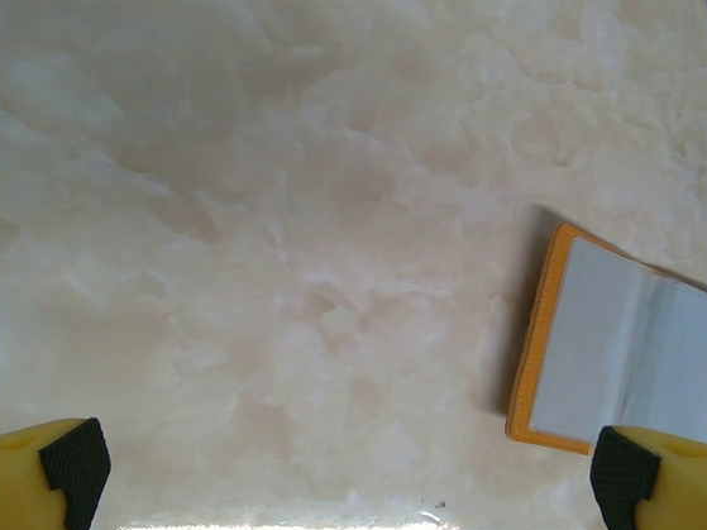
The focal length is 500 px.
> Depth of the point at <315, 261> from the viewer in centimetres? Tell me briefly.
Maybe 21 centimeters.
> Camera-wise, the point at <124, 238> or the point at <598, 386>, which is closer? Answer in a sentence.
It's the point at <124, 238>.
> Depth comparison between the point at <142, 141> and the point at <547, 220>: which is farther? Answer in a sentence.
The farther one is the point at <547, 220>.
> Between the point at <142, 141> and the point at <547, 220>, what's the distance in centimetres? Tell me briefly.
19 centimeters or so.
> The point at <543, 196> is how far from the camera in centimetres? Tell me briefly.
About 25 centimeters.
